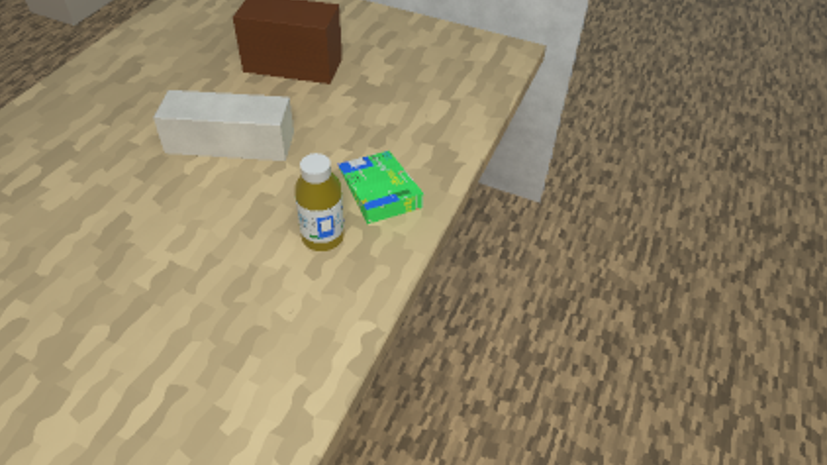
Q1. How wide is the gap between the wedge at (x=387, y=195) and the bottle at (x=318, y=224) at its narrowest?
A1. roughly 2.7 cm

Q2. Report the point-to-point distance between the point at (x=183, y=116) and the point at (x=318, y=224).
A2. roughly 23.4 cm

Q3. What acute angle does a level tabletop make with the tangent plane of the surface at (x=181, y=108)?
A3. roughly 2°

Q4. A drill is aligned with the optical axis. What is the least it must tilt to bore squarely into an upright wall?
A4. roughly 49°

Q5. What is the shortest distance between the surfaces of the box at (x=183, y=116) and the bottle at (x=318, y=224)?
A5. roughly 10.6 cm

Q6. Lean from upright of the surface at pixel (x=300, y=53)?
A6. roughly 0°

